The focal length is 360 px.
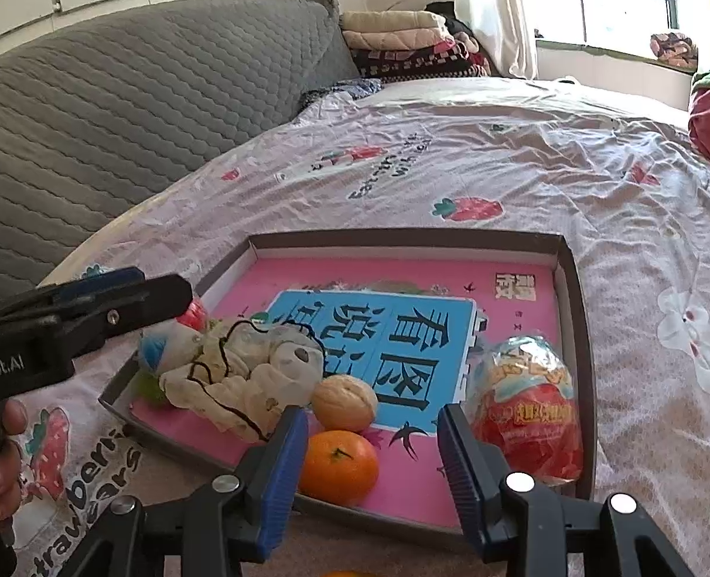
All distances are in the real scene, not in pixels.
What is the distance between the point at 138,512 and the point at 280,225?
15.61 inches

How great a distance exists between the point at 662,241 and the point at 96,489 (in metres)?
0.526

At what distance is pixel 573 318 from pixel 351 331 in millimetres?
150

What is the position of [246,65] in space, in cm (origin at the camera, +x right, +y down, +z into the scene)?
(-37.2, -75.8, 100.6)

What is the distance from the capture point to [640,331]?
0.621 ft

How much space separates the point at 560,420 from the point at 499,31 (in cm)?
256.4

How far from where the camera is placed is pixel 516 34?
1763 mm

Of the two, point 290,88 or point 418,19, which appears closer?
point 290,88

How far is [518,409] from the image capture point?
123 mm

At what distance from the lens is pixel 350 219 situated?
0.408 metres

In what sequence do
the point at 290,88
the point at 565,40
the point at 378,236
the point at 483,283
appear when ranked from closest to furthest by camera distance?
the point at 483,283 < the point at 378,236 < the point at 290,88 < the point at 565,40

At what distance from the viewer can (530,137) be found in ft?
1.646

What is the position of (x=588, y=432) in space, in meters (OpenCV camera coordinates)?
(0.101, 0.060, 0.122)

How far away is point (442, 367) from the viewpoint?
0.682ft

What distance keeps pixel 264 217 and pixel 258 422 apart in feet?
1.078

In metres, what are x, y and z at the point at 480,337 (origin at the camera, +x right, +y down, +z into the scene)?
(0.081, 0.031, 0.220)

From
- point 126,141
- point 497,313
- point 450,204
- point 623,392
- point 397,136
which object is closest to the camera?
point 623,392

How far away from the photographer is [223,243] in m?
0.406

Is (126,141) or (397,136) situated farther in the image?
(126,141)

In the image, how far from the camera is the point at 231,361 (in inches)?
7.30

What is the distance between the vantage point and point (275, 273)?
13.60 inches

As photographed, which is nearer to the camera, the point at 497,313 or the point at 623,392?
the point at 623,392

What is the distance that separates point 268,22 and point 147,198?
2.867 ft
